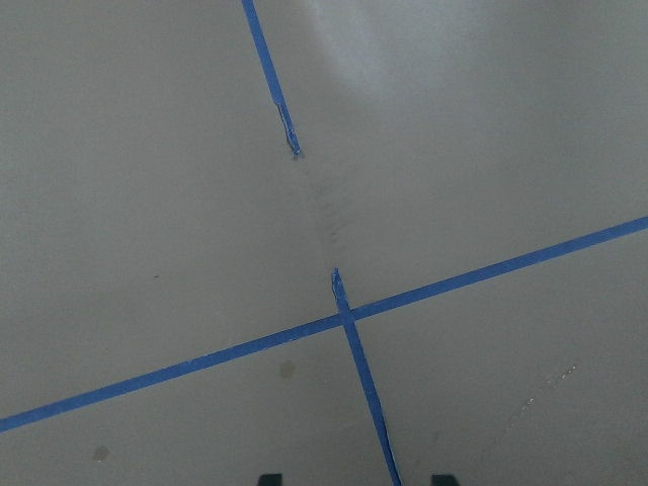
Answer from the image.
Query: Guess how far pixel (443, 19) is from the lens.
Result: about 43.7 cm
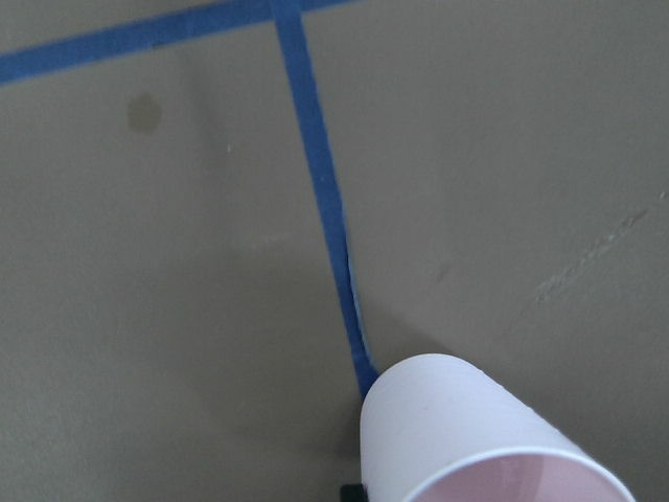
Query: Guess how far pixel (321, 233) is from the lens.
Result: about 20.1 cm
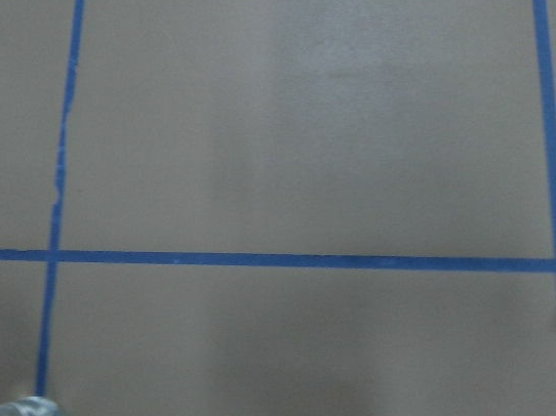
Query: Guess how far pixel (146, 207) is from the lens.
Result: about 39.7 cm
